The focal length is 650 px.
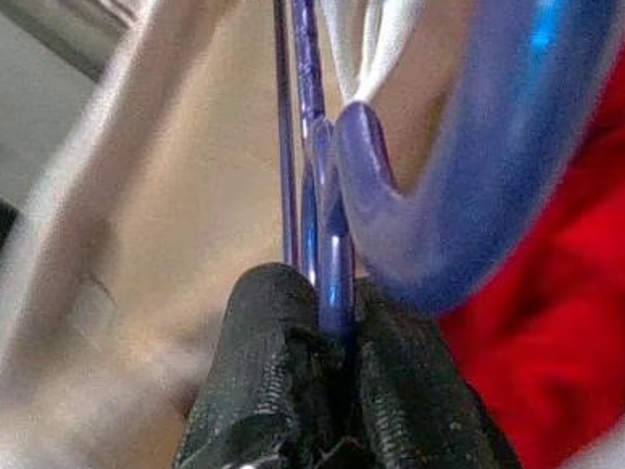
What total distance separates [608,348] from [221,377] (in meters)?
0.195

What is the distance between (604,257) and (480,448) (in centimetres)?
17.9

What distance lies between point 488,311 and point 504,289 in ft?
0.034

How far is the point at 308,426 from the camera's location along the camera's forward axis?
0.204ft

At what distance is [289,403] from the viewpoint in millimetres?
62

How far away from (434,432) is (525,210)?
2.2 centimetres

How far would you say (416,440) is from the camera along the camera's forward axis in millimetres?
61

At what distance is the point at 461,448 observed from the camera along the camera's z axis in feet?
0.202

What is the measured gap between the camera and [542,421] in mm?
227

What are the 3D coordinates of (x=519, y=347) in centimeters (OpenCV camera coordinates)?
(7.2, 4.0, 23.3)

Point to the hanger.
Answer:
[311,210]

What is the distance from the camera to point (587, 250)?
229mm

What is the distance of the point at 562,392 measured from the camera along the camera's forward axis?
225mm

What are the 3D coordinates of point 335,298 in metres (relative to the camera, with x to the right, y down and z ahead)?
(0.003, 0.008, 0.082)

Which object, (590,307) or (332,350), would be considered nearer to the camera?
(332,350)

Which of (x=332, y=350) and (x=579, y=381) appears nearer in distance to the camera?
(x=332, y=350)

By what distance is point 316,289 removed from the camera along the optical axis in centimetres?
8.6

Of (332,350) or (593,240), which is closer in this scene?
(332,350)
